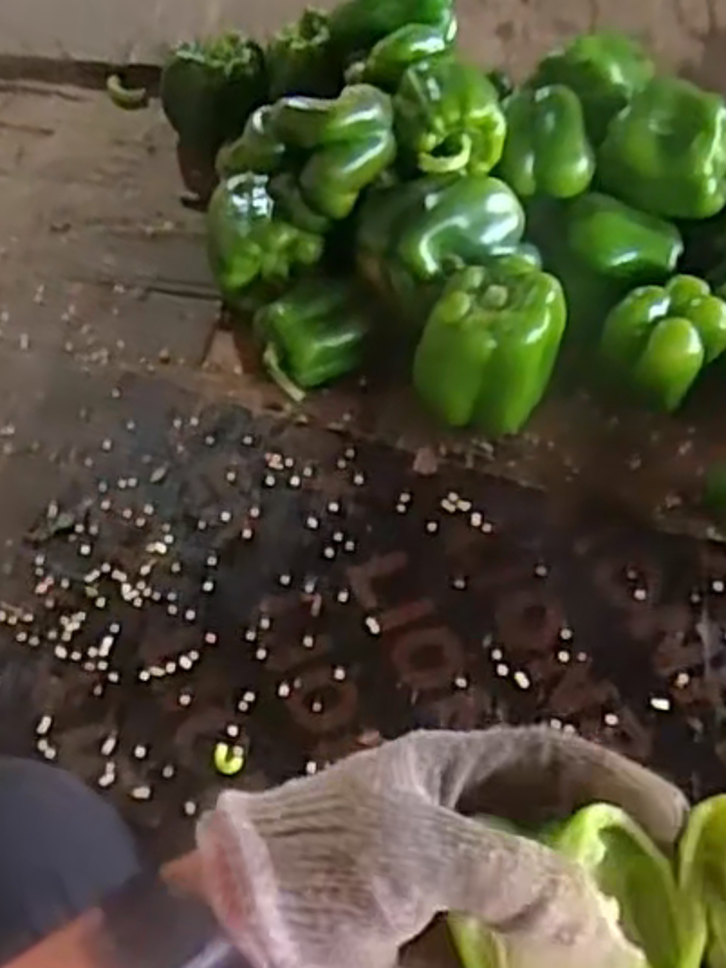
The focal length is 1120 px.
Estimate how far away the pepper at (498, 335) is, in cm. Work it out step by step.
Opposite edges: (520, 256), (460, 428)
Physical size: about 10.9 cm
Apparent size = sqrt((520 - 460)^2 + (428 - 256)^2) = 182 px
Distance = focal length * physical size / apparent size = 1120 * 10.9 / 182 = 67.1 cm
